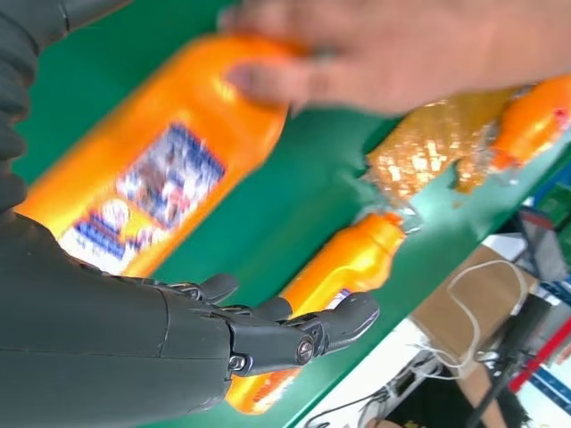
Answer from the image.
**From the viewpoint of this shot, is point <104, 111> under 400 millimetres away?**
yes

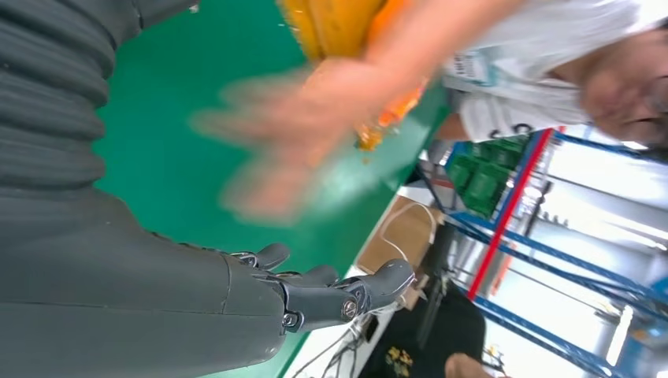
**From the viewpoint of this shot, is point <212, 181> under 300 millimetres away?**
no

